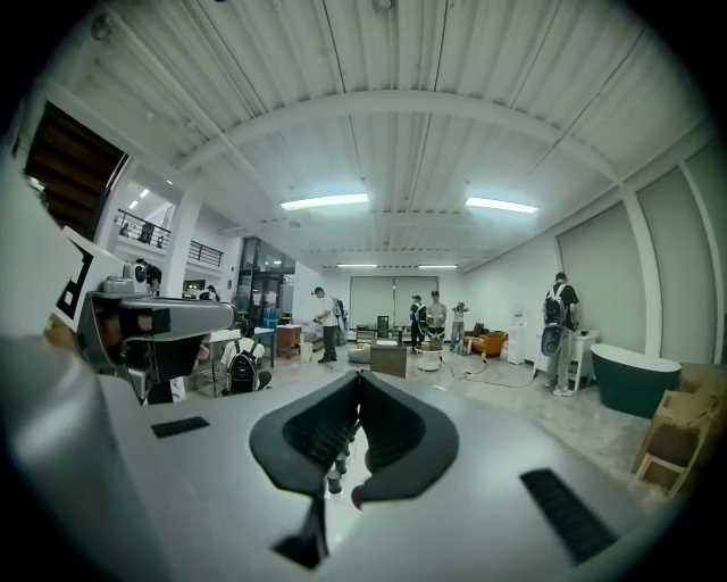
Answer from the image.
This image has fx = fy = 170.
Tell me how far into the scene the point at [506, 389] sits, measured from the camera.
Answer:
197.8 cm.
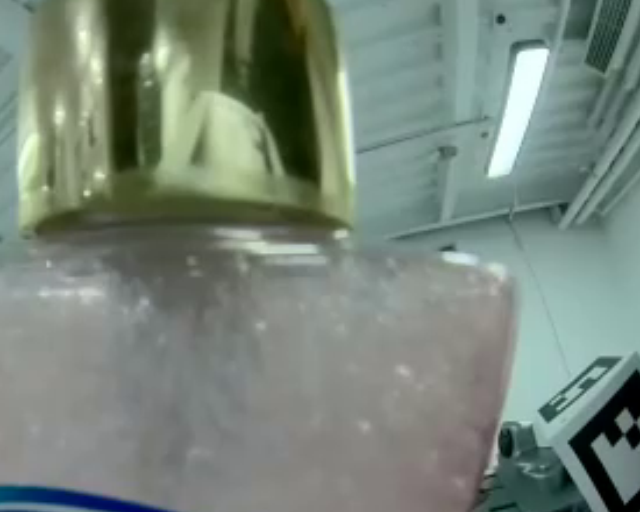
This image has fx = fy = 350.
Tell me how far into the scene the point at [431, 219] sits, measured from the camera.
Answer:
369.2 cm.
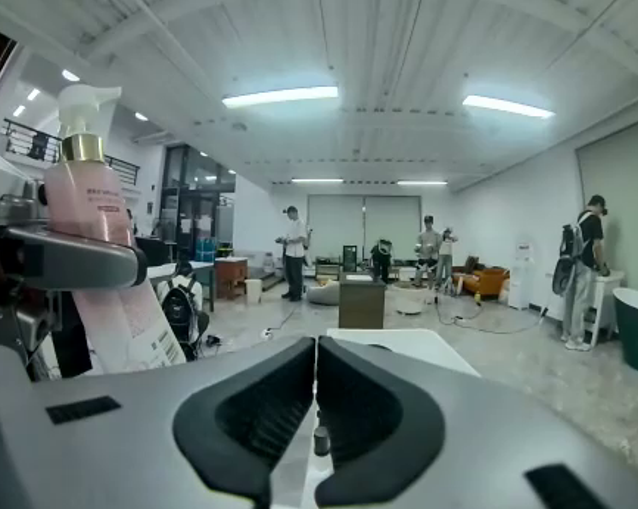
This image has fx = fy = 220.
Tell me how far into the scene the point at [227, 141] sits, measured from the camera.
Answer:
345.3 cm.
